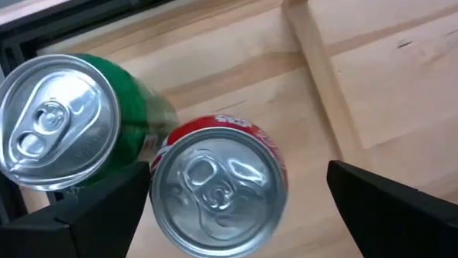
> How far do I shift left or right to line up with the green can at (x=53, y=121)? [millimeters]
Left: 76 mm
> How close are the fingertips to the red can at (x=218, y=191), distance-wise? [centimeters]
Around 1.5 cm
